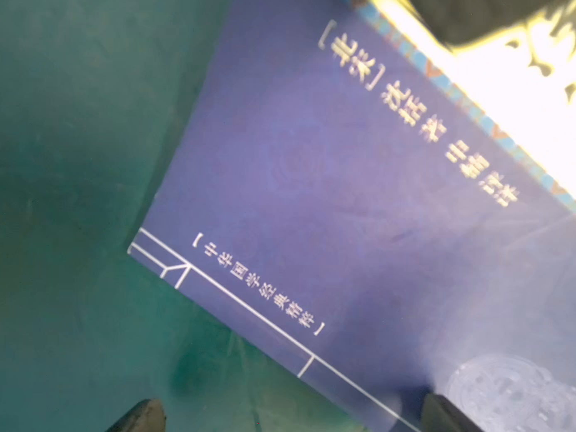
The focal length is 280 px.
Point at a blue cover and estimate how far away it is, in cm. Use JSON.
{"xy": [409, 278], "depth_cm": 9.2}
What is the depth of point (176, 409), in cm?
10.5
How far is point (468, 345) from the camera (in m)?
0.096
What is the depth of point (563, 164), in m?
0.081
